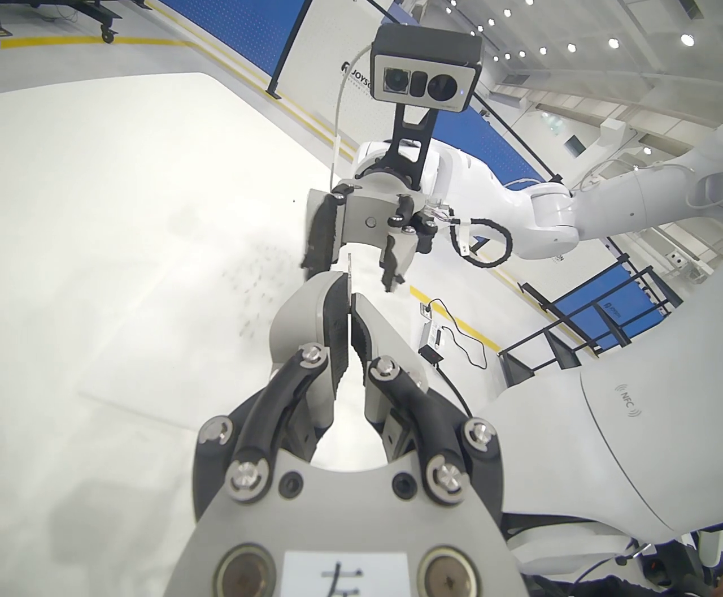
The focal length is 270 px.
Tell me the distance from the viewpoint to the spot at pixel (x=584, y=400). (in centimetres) About 31.2 cm
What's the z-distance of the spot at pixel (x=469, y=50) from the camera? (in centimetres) About 14.9 cm
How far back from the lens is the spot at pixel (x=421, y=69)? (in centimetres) About 15.8 cm
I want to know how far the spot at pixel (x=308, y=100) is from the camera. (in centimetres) About 257.0 cm
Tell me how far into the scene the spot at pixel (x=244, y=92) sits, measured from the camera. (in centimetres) About 220.3 cm
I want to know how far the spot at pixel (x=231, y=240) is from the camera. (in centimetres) About 32.2 cm
